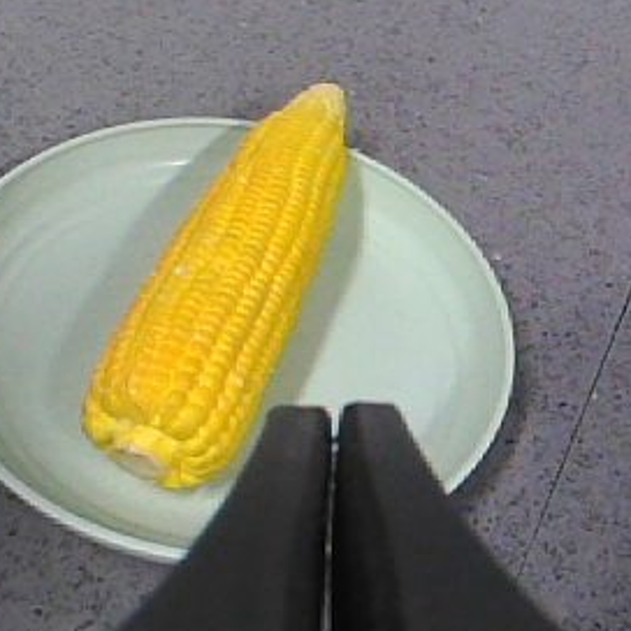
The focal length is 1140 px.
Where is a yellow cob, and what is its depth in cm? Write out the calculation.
Location: (191, 356)
Edges: (169, 246), (298, 311)
Span in the image = sqrt((298 - 169)^2 + (311 - 246)^2) = 144 px
Physical span: about 4.7 cm
Distance = focal length * physical span / span in the image = 1140 * 4.7 / 144 = 37.2 cm
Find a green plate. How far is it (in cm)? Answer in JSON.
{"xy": [47, 256], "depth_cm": 40.8}
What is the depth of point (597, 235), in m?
0.485
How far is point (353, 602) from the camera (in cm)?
9.3
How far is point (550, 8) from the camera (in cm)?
61.6
